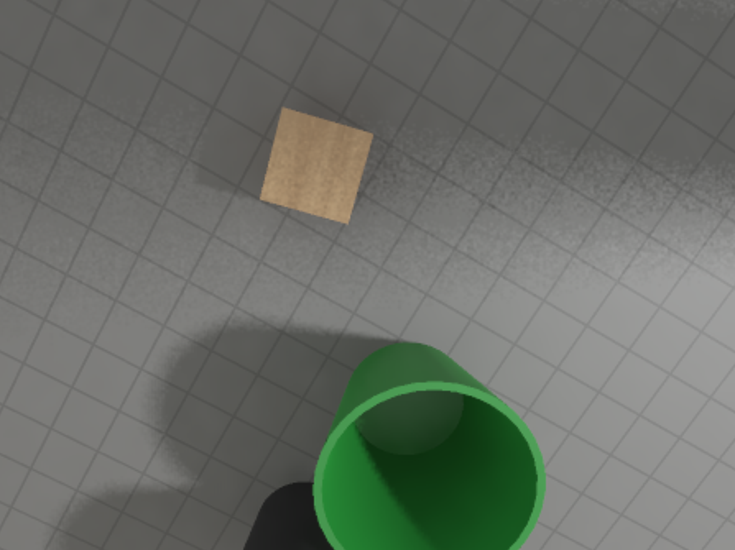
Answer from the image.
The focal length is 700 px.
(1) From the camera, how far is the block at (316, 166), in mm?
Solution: Approx. 269 mm.
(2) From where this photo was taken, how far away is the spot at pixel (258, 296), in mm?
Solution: Approx. 315 mm.
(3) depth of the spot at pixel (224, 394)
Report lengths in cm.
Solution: Approx. 32.4 cm.
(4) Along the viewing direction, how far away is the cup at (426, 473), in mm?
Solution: Approx. 315 mm.
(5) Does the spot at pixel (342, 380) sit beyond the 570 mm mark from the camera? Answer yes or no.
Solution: No.
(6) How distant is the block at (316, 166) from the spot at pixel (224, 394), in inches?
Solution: Approx. 4.8 in.
